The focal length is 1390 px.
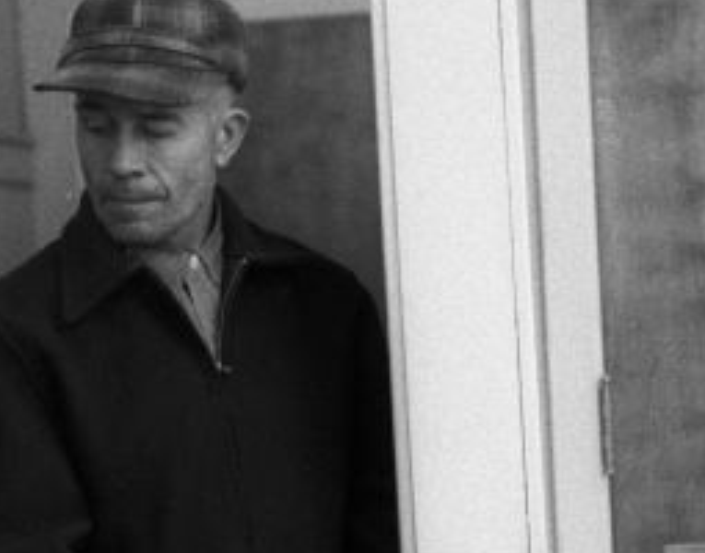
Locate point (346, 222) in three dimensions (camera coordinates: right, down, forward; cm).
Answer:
(-1, -5, 133)

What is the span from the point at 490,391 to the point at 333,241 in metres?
0.25

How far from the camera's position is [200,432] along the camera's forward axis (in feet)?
3.12

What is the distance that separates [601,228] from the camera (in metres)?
2.09

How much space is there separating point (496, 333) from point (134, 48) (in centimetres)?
61

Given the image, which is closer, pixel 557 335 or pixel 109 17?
pixel 109 17

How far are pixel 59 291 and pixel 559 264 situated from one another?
1.29m

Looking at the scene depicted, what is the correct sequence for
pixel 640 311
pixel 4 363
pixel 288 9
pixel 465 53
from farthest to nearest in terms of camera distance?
pixel 640 311 > pixel 465 53 > pixel 288 9 > pixel 4 363

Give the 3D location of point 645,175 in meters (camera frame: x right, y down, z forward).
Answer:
(0.44, -0.15, 2.08)

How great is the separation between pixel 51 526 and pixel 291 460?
8.8 inches

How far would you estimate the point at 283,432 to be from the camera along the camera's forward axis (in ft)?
3.39

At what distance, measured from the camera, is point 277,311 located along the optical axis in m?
1.05

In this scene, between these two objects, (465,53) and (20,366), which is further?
(465,53)

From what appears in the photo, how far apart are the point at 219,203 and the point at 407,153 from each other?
428 mm

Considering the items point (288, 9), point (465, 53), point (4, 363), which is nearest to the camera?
point (4, 363)

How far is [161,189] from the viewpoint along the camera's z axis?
0.93 meters

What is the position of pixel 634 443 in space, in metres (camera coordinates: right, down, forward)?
(0.43, 0.25, 2.10)

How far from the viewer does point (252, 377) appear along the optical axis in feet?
3.28

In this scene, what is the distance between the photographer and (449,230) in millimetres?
1395

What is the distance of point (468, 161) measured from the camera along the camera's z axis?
4.56 ft

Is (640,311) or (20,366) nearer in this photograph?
(20,366)

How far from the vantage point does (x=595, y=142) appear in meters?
2.09

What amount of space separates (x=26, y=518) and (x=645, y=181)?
4.60 feet
